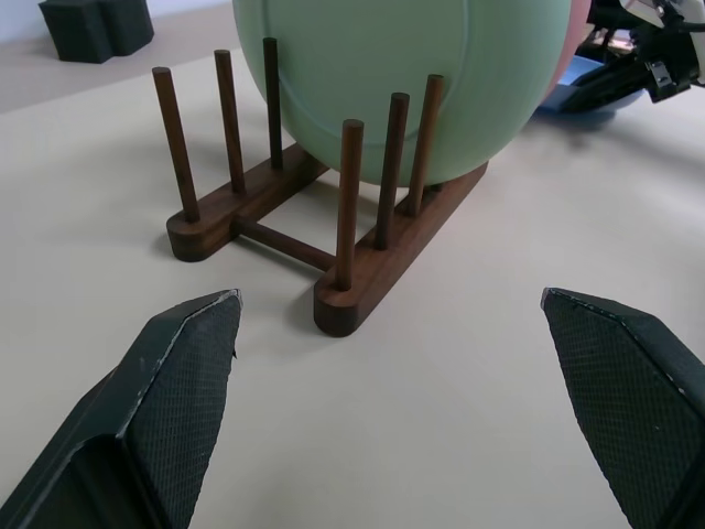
**Question:** Camera distance of pixel (x=74, y=327)? I need it in m.
**Answer:** 0.195 m

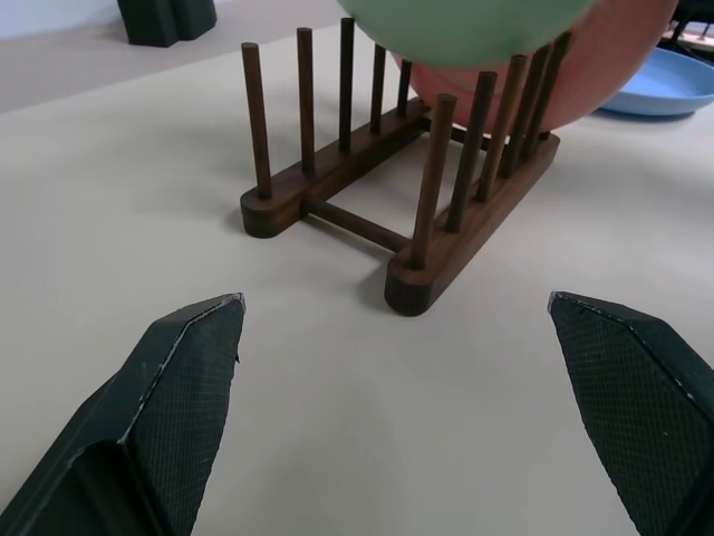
**Question:** Camera distance of pixel (x=630, y=367)? I need it in m.
**Answer:** 0.073 m

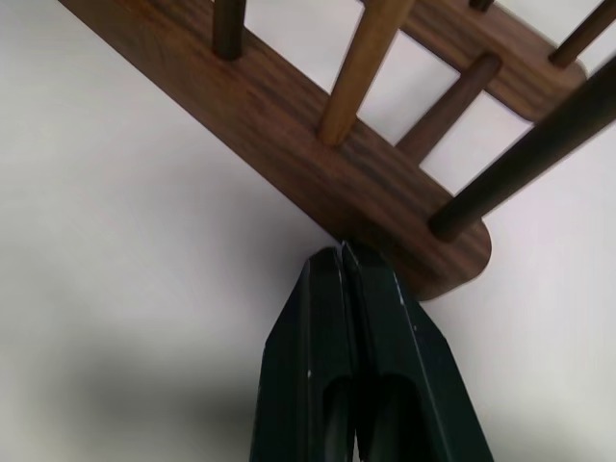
**Question:** Camera distance of pixel (x=452, y=89)? I need it in m.
**Answer:** 0.144 m

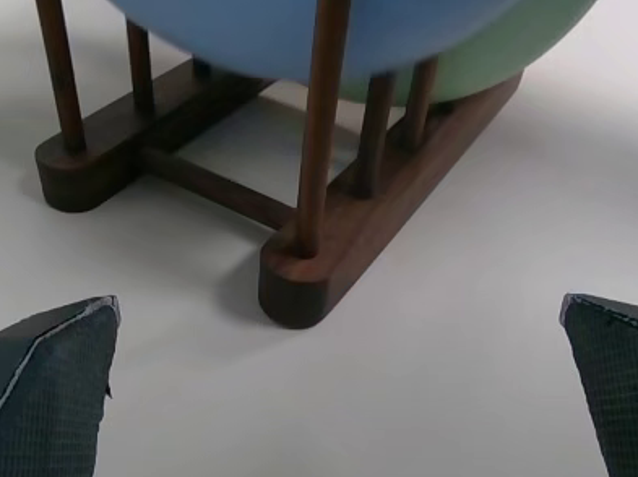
**Question:** Camera distance of pixel (x=419, y=7)? I need it in m.
**Answer:** 0.155 m

